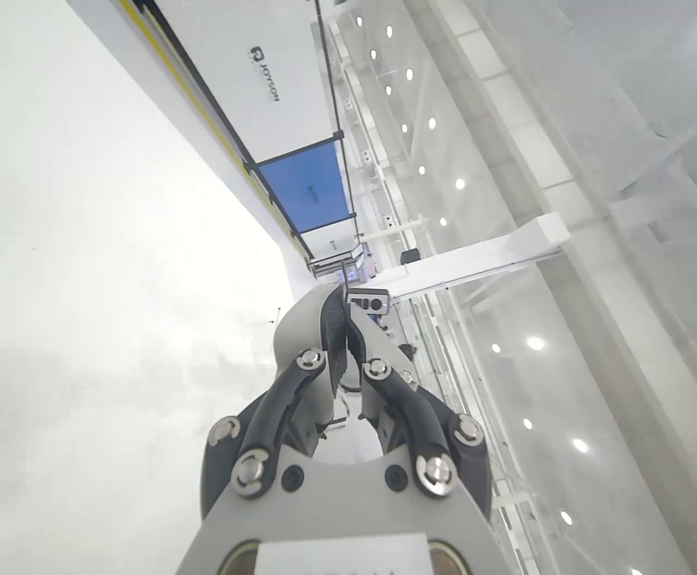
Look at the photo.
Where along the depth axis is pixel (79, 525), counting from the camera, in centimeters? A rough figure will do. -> 15
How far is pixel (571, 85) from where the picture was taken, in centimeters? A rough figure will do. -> 270
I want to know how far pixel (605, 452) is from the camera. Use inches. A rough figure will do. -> 122
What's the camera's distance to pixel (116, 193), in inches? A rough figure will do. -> 10
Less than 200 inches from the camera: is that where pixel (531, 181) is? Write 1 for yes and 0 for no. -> 1
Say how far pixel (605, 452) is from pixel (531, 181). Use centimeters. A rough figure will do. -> 372
